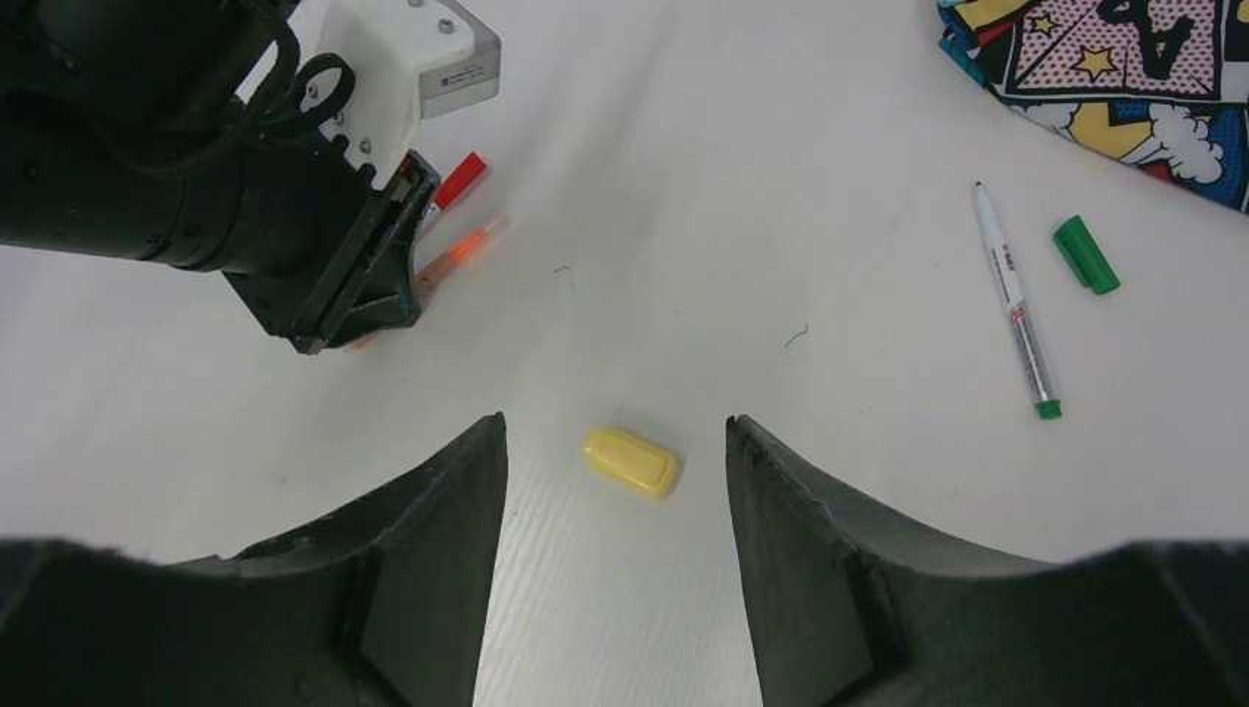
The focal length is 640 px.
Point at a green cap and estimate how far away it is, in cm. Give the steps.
Position in the image: (1072, 239)
Edge pixels: (1064, 224), (1106, 292)
Size in pixels = sqrt((1106 - 1064)^2 + (292 - 224)^2) = 80 px
Physical size ≈ 3.9 cm
Depth = focal length * physical size / size in pixels = 640 * 3.9 / 80 = 31.2 cm
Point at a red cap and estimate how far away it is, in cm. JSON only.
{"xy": [470, 170], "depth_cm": 38.6}
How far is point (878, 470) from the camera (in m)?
0.306
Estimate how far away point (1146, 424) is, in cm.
29.6
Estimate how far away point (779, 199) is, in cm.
36.0
